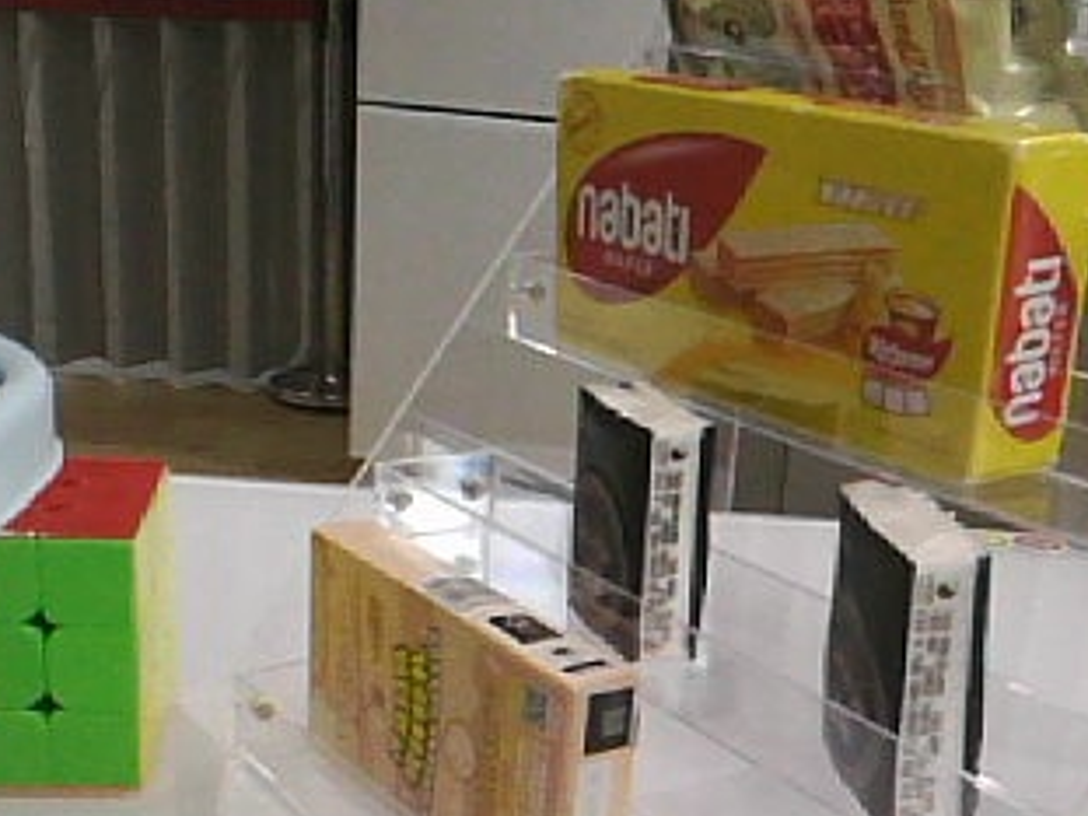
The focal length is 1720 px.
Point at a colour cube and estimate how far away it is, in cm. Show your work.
Pixel: (61, 628)
Edges: (59, 794), (66, 465)
Size in the image = √((66 - 59)² + (794 - 465)²) = 329 px
Real size ≈ 11.4 cm
Distance from the camera = focal length × real size / size in the image = 1720 × 11.4 / 329 = 59.6 cm
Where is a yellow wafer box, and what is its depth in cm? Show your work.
Pixel: (834, 243)
Edges: (794, 425), (837, 98)
Size in the image = √((837 - 794)² + (425 - 98)²) = 330 px
Real size ≈ 9.2 cm
Distance from the camera = focal length × real size / size in the image = 1720 × 9.2 / 330 = 48.0 cm
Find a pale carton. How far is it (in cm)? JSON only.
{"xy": [467, 716], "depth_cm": 51.7}
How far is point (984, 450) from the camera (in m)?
0.463
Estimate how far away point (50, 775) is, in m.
0.573
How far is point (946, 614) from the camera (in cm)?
40.5
